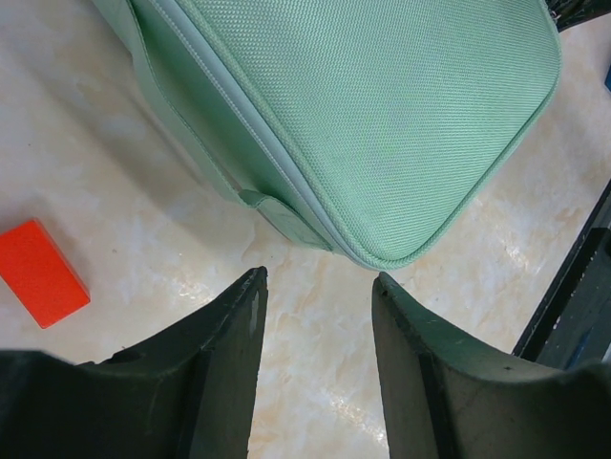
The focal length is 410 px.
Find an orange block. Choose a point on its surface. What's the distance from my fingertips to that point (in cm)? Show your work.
Where the fingertips would meet: at (316, 283), depth ≈ 14.9 cm
Orange block: at (27, 258), depth ≈ 20.0 cm
Ahead = object depth − fingertip depth = 20.0 − 14.9 = 5.1 cm
Right of the fingertips ≈ -14.1 cm
Down from the fingertips ≈ -0.5 cm
Total distance = √(ahead² + right² + down²) = √(5.1² + (-14.1)² + (-0.5)²) = 15.0 cm
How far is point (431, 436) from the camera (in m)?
0.068
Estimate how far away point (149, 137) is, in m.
0.245
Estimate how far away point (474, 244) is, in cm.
39.6
